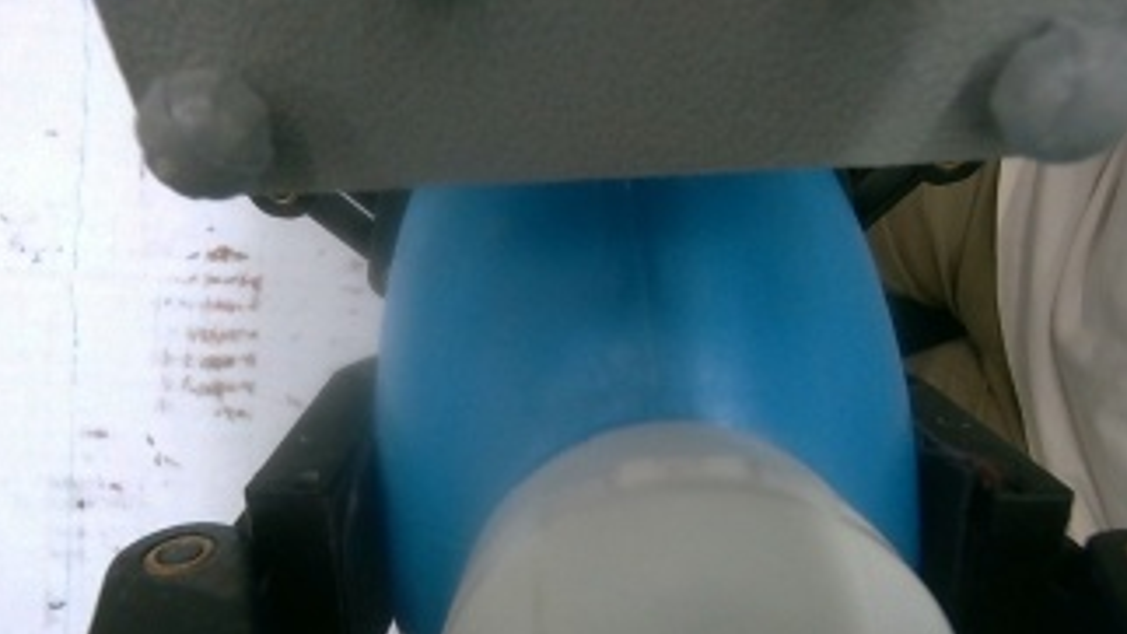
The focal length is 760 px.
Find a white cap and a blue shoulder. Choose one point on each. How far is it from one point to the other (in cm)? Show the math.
White cap: at (698, 621), depth ~ 5.2 cm
Blue shoulder: at (645, 341), depth ~ 7.0 cm
Offset in the image plane ~ 2.0 cm
Depth offset = 7.0 - 5.2 = 1.8 cm
Straight-line distance = sqrt(offset in the image plane**2 + depth offset**2) = sqrt(2.0**2 + 1.8**2) = 2.7 cm
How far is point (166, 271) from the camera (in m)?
0.32
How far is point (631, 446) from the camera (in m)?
0.06
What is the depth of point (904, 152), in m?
0.05
